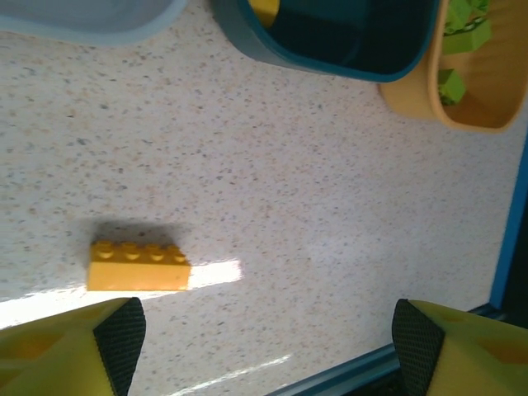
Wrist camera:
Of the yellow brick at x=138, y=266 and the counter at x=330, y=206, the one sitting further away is the counter.
